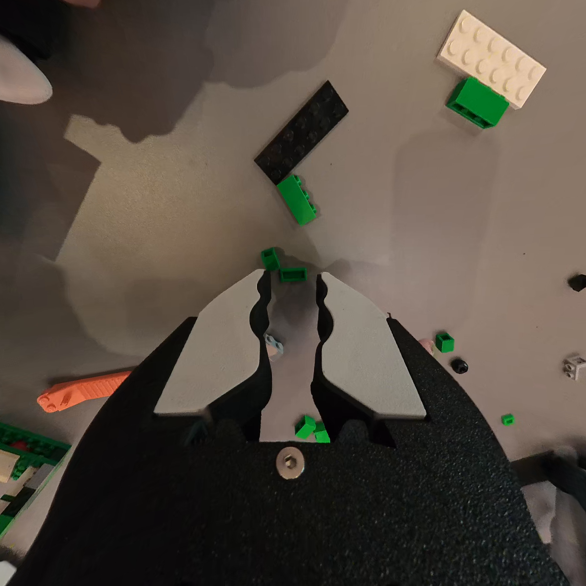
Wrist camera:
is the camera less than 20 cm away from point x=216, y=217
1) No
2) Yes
2)
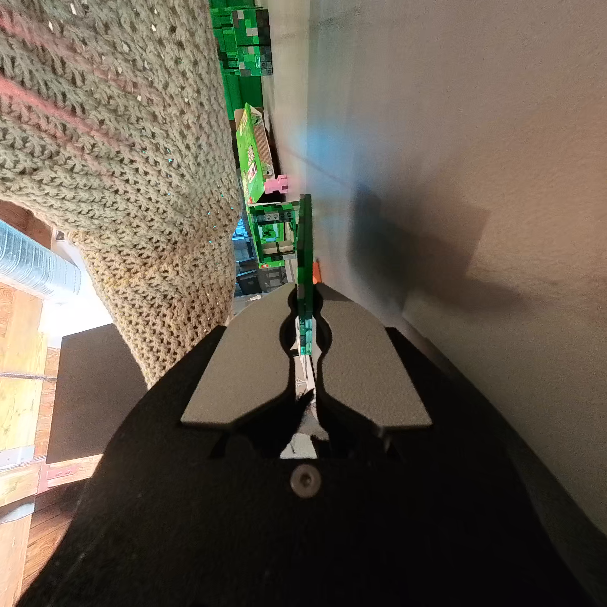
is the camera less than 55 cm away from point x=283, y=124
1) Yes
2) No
1)
